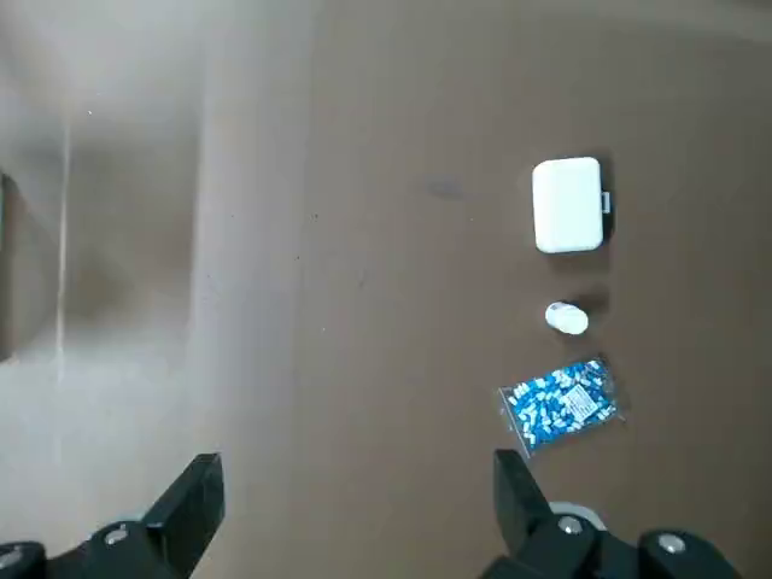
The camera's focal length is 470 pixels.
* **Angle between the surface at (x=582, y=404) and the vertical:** 86 degrees
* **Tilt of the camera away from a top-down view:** 5 degrees
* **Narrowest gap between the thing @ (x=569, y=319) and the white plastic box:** 61mm
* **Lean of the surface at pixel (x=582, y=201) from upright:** 87 degrees
